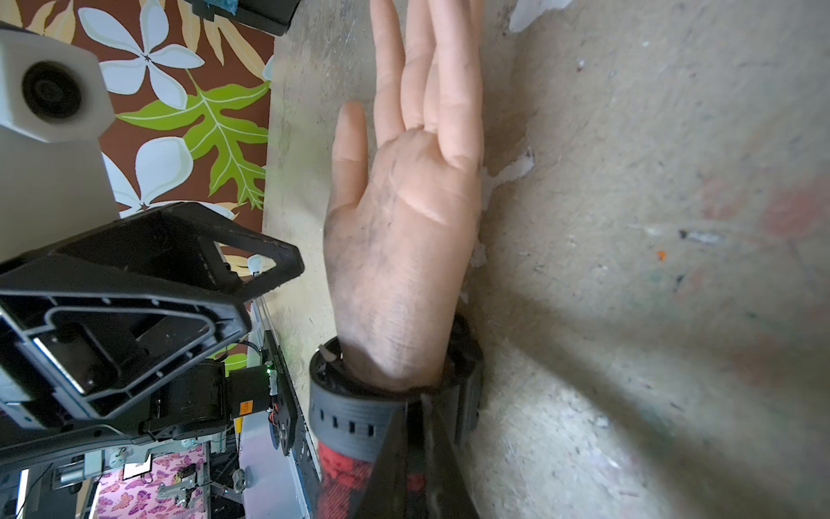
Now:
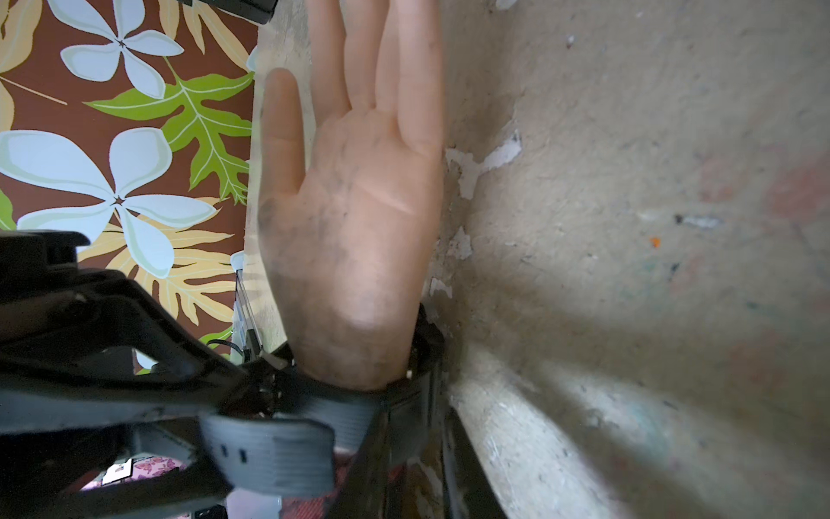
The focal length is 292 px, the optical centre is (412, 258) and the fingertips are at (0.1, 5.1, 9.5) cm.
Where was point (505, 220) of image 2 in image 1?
[518, 231]
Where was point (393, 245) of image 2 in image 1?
[425, 253]
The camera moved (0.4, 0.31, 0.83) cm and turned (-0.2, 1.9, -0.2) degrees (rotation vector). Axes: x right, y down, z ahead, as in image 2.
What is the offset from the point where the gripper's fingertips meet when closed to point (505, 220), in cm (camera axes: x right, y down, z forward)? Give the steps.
Match in image 1: (518, 231)
Lens distortion: small, but non-square pixels can throw off triangulation
Depth ≈ 11.4 cm
Right of the camera = (x - centre x) × depth / focal length = (505 - 412) × 11.4 / 292 = 3.6 cm
Down from the camera = (y - centre y) × depth / focal length = (220 - 258) × 11.4 / 292 = -1.5 cm
Offset = (right, down, depth) - fingertips = (3.6, -1.5, 11.4) - (0.1, 5.1, 9.5) = (3.5, -6.6, 1.9) cm
Would the fingertips close on that exact spot? no
